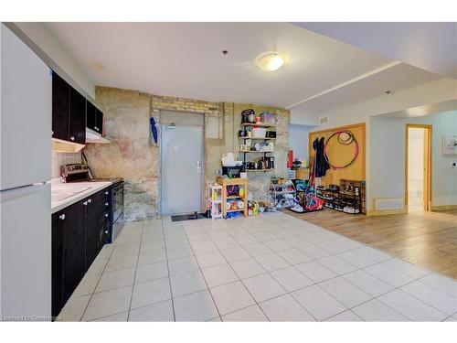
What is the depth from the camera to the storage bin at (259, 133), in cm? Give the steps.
Opposite edges: (251, 132), (266, 132)
Real span across the line of sight ~ 35.9 cm
Span in the image = 266 - 251 = 15 px
Focal length ~ 180 px
Distance = focal length * real span / span in the image = 180 * 35.9 / 15 = 430.8 cm
